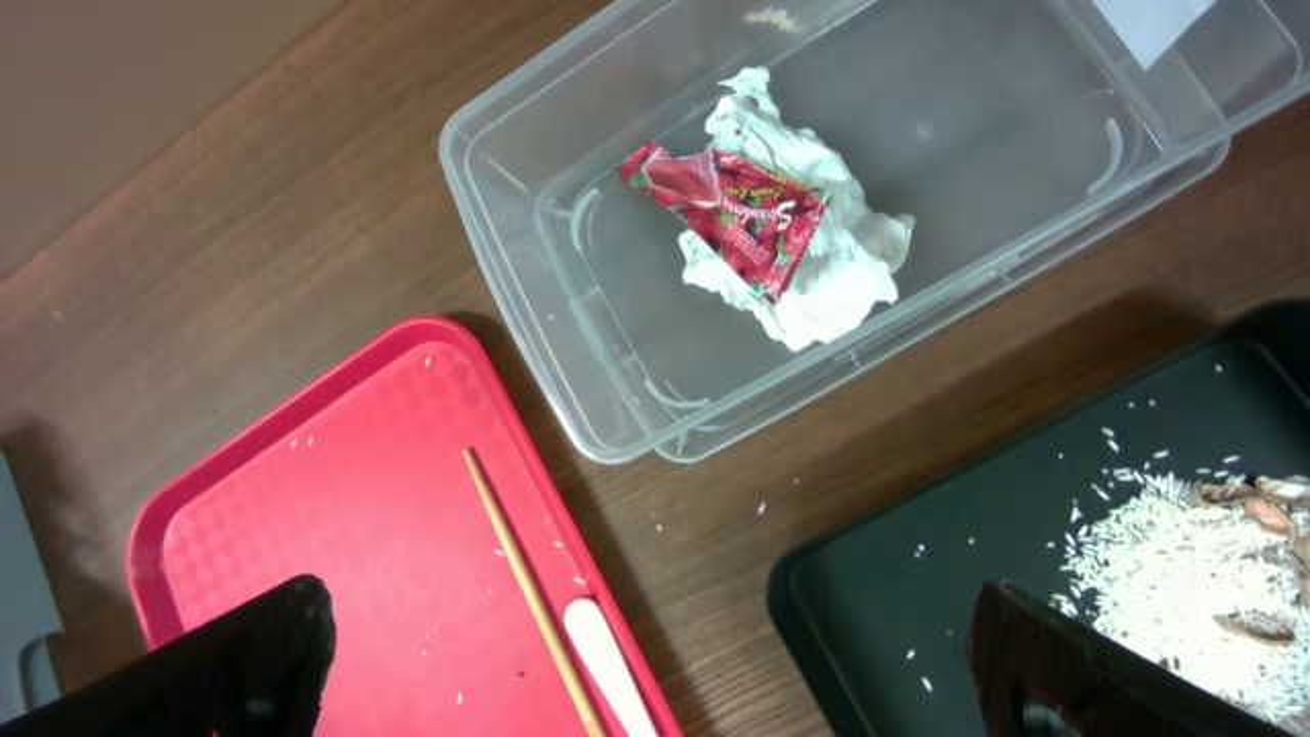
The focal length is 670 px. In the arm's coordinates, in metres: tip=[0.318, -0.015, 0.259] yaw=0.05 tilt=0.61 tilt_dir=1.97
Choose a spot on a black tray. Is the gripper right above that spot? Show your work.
Black tray: at (866, 602)
Where the gripper would land: (769, 504)
Gap right in the image ~ 0.048 m
Gap up in the image ~ -0.047 m
Image right, in the arm's axes = (cos(yaw), sin(yaw)) = (cos(0.05), sin(0.05)) = (0.999, 0.050)
Image up, in the arm's axes = (-sin(yaw), cos(yaw)) = (-0.050, 0.999)
Move = gap right * image right + gap up * image up = 0.048 * (0.999, 0.050) + (-0.047) * (-0.050, 0.999) = (0.050, -0.045) m
New position = tip + move = (0.318, -0.015) + (0.050, -0.045) = (0.368, -0.060) m
Length of the move = sqrt(0.050**2 + (-0.045)**2) = 0.067 m
Lined up (within 0.02 m)? 0.067 >= 0.02, so no
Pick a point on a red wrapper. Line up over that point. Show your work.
Red wrapper: at (748, 207)
Where the gripper would land: (769, 504)
Gap right in the image ~ -0.005 m
Gap up in the image ~ 0.146 m
Image right, in the arm's axes = (cos(yaw), sin(yaw)) = (cos(0.05), sin(0.05)) = (0.999, 0.050)
Image up, in the arm's axes = (-sin(yaw), cos(yaw)) = (-0.050, 0.999)
Move = gap right * image right + gap up * image up = -0.005 * (0.999, 0.050) + 0.146 * (-0.050, 0.999) = (-0.012, 0.146) m
New position = tip + move = (0.318, -0.015) + (-0.012, 0.146) = (0.306, 0.131) m
Length of the move = sqrt((-0.012)**2 + 0.146**2) = 0.146 m
Lined up before moving (within 0.02 m)? 0.146 >= 0.02, so no
